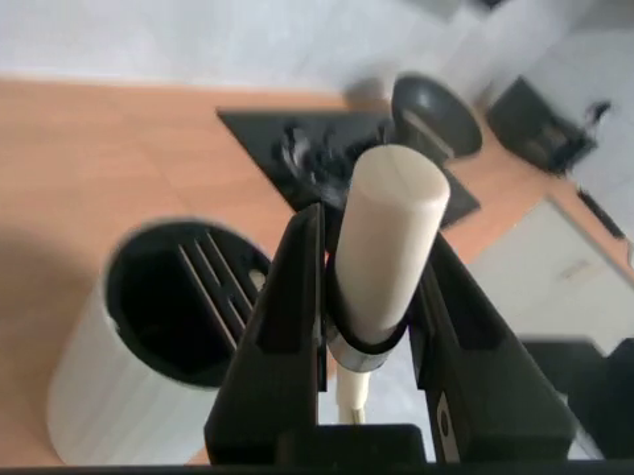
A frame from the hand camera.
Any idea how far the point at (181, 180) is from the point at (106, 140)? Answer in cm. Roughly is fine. Close to 10 centimeters.
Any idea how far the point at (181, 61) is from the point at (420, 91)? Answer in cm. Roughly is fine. Close to 60 centimeters.
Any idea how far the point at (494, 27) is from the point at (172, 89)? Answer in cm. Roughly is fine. Close to 105 centimeters.
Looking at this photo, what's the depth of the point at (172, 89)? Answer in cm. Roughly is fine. Its depth is about 71 centimeters.
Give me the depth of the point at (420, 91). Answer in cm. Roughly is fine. It's roughly 106 centimeters from the lens.
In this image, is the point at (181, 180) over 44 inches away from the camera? nope
